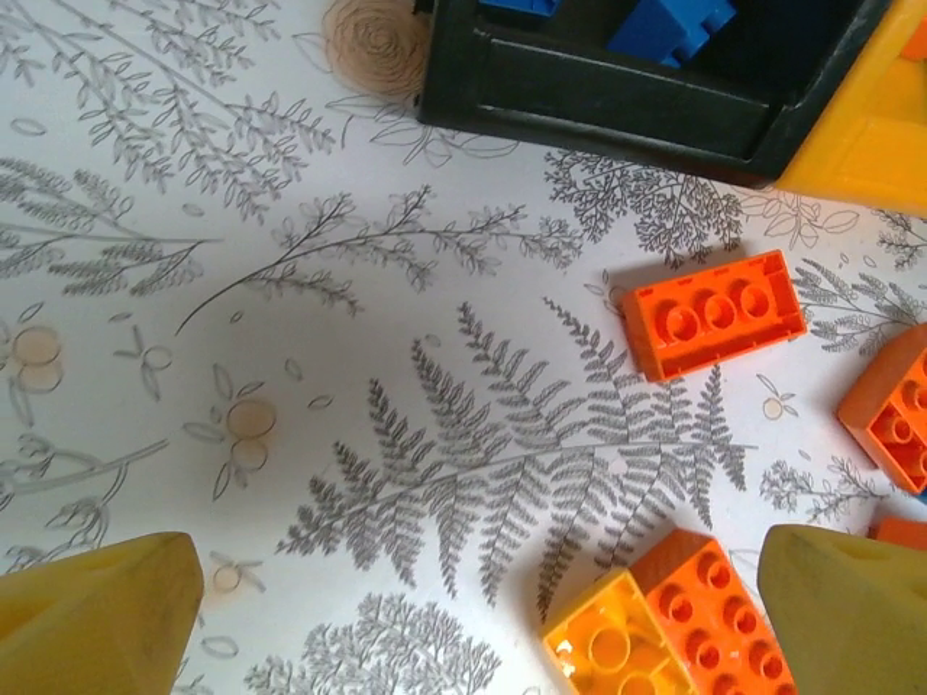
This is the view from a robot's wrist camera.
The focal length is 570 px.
> Is it the yellow brick near (623, 645) or the black bin near (609, 94) that is closer to the gripper's fingertips?
yellow brick
> To sit in the horizontal centre of the image, should the red-orange brick near (710, 312) move right or left?
left
> which way does the red-orange brick near (710, 312) move in the image to get to the yellow brick near (623, 645), up or down?
down
